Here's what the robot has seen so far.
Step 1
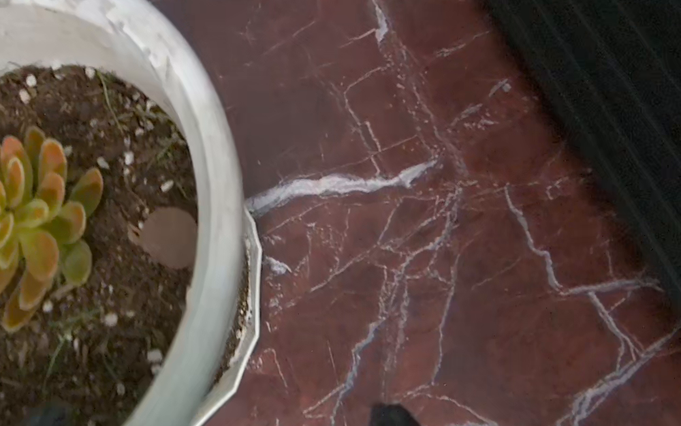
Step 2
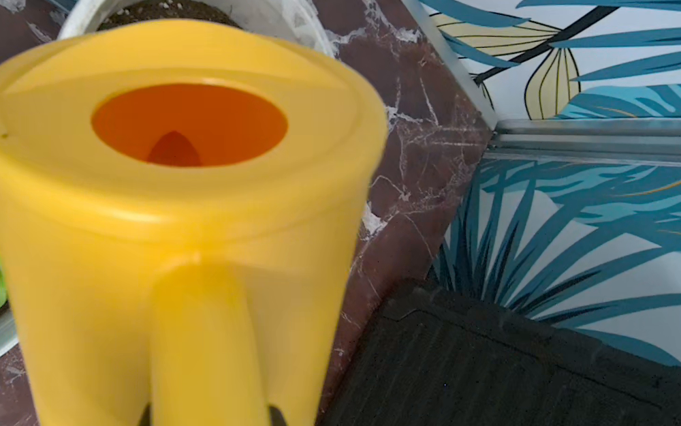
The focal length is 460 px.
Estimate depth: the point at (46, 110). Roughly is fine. 8 centimetres
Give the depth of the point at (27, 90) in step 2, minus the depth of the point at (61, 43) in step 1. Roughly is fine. -6 centimetres
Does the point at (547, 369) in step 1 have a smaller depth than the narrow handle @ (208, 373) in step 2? No
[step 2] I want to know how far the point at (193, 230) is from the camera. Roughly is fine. 7 centimetres
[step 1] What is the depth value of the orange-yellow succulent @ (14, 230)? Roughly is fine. 13 centimetres
